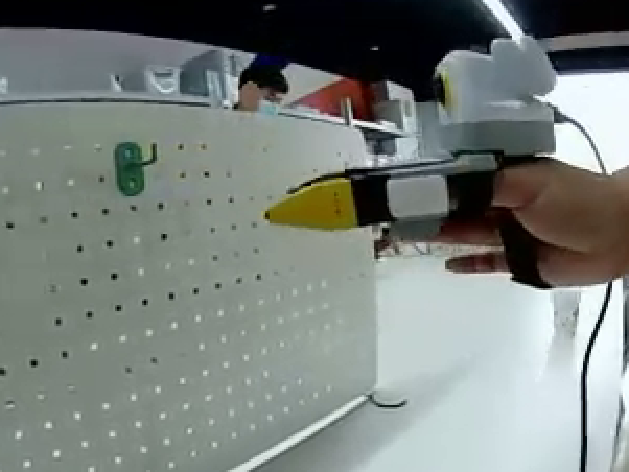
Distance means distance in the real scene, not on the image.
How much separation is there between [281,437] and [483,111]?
396mm

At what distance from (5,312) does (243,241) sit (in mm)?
231

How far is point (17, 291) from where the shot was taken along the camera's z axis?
257 mm

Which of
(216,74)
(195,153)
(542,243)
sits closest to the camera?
(542,243)

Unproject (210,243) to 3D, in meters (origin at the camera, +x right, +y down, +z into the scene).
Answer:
(-0.094, 0.006, 0.393)

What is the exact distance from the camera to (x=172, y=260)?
36.1 centimetres

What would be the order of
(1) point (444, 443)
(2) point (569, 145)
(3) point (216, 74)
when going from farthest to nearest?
(2) point (569, 145)
(3) point (216, 74)
(1) point (444, 443)

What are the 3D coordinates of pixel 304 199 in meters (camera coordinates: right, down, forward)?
(-0.005, -0.020, 0.237)

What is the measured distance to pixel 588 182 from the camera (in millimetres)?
223

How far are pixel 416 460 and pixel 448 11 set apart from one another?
419.1cm

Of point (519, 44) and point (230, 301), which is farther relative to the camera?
point (230, 301)

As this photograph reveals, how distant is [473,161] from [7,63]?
301.2 cm

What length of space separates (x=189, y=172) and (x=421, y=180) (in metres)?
0.222

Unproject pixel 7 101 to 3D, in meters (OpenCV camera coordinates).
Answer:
(-1.490, -0.768, 1.785)

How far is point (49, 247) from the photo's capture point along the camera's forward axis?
27.8 centimetres

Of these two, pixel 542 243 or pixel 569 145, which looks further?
pixel 569 145

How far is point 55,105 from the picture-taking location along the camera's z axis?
284mm

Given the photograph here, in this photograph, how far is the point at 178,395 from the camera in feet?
1.177

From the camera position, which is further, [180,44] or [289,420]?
[180,44]

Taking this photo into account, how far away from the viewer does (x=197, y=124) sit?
15.23 inches

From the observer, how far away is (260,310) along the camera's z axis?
1.440 feet

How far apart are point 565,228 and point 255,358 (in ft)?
1.050

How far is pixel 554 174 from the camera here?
0.751ft
